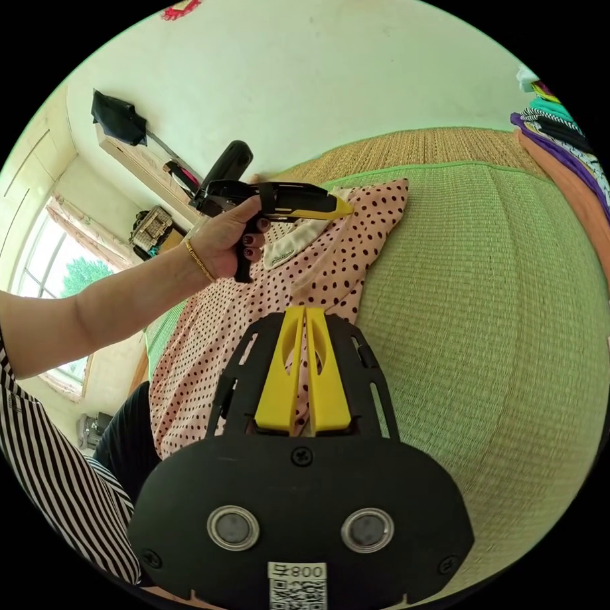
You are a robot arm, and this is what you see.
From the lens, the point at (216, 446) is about 4.3 cm away.
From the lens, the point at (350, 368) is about 7.7 cm away.
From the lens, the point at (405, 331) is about 15.7 cm away.
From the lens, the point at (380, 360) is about 15.8 cm away.
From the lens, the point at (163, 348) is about 49.4 cm away.
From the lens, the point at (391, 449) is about 4.3 cm away.
